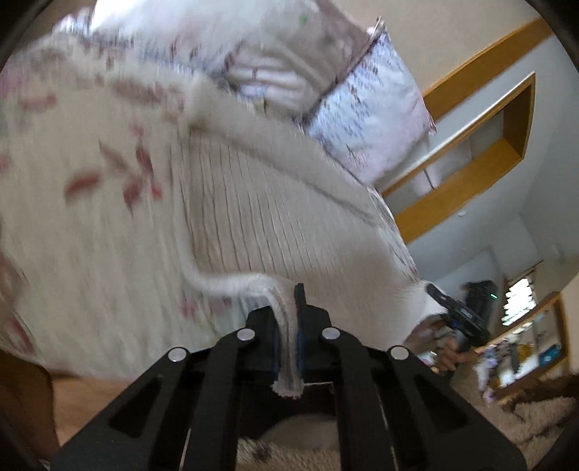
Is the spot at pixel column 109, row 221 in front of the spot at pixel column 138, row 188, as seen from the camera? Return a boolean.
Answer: true
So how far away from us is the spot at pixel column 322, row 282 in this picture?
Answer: 8.9 inches, roughly.
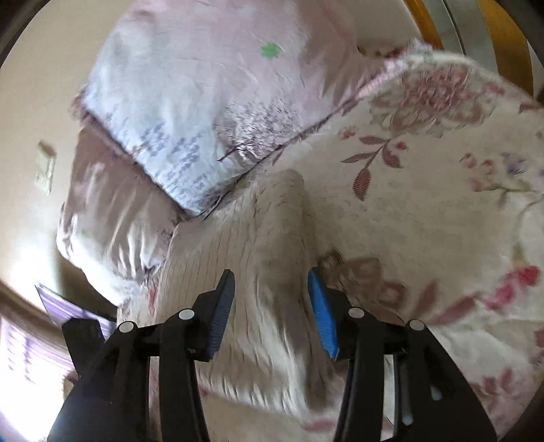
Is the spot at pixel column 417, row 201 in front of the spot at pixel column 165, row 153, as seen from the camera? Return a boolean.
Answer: true
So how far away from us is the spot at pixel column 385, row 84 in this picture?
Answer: 8.6 inches, roughly.
